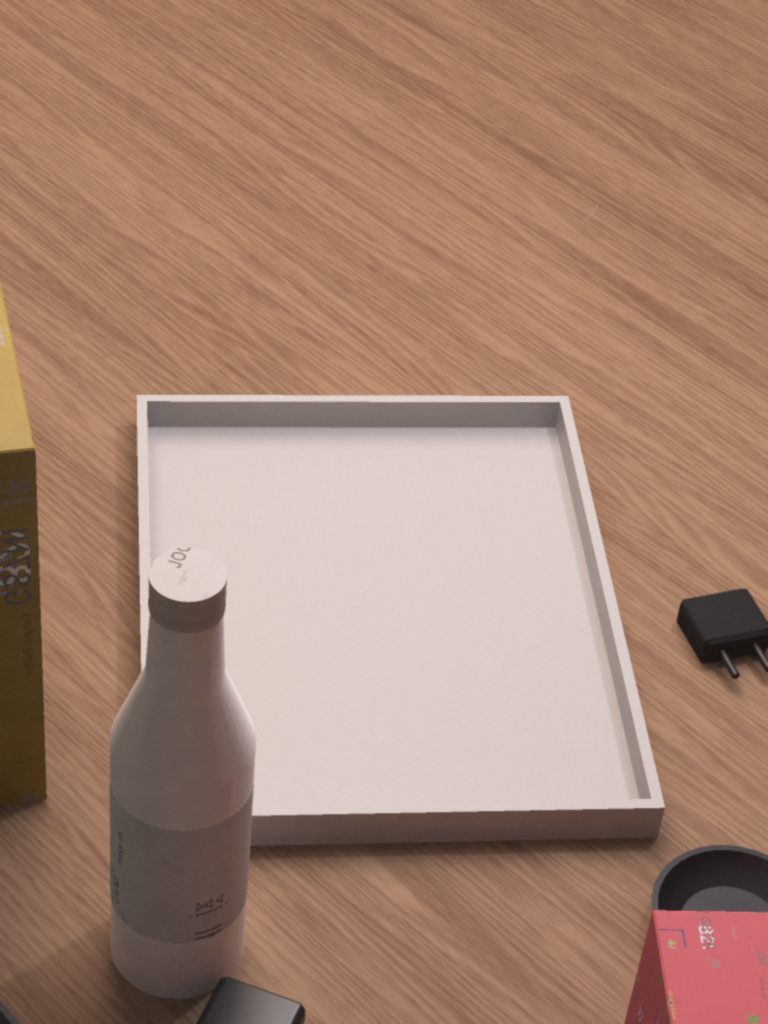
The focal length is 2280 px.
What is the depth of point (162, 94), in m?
1.546
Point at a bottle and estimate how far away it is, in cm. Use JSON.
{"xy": [181, 792], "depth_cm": 91.1}
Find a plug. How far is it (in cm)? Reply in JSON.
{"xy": [724, 628], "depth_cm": 117.7}
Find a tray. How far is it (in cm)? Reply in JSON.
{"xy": [407, 613], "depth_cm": 118.9}
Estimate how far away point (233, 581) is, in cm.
119.7
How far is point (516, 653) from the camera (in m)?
1.174
